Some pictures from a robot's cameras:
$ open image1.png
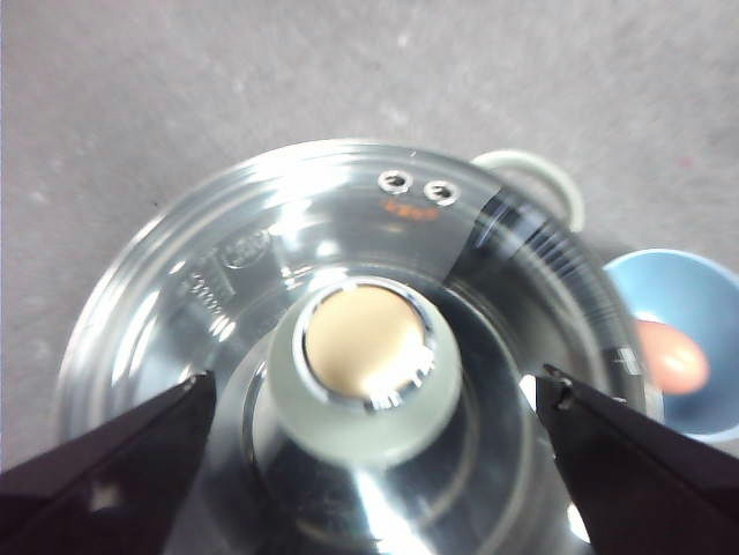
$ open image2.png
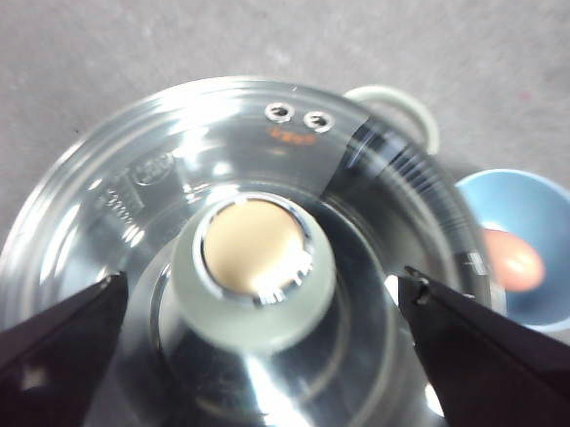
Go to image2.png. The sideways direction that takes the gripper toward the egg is right.
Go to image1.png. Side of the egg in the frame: right.
